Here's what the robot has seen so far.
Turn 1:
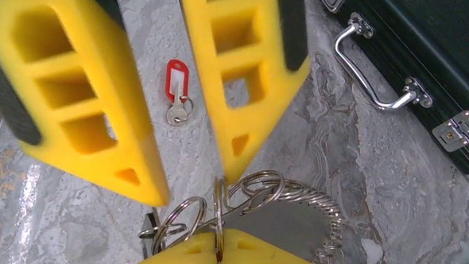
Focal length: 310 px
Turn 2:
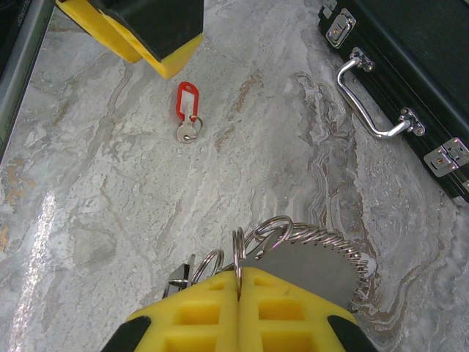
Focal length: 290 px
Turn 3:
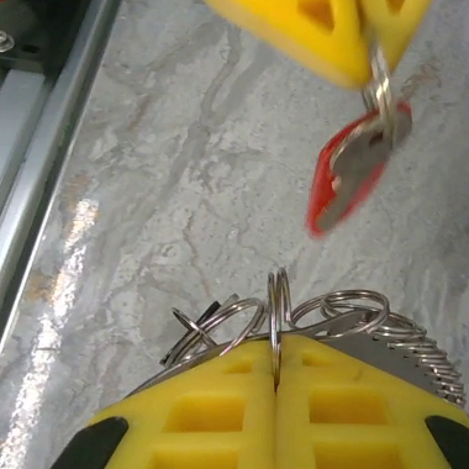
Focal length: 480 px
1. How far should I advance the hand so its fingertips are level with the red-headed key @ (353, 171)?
The fingertips would draw even with the red-headed key @ (353, 171) after a forward move of 18 mm.
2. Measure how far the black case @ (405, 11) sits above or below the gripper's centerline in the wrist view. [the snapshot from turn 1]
In the gripper frame, the vertical correction needed to align with the black case @ (405, 11) is 49 mm up.
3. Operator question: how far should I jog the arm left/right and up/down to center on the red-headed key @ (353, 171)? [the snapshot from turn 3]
The alignment correction needed for the red-headed key @ (353, 171) in the gripper frame is 15 mm right and 33 mm up.
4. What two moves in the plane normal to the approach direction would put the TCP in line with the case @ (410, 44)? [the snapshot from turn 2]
Depth aside, aligning with the case @ (410, 44) needs a move of 192 mm right and 70 mm up.
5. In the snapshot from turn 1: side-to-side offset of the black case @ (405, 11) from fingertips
Laterally, the black case @ (405, 11) lies away from the gripper tips by 191 mm right.
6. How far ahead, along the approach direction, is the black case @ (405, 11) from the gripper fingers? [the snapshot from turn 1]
Measured along the approach axis, the fingertips are short of the black case @ (405, 11) by 260 mm.
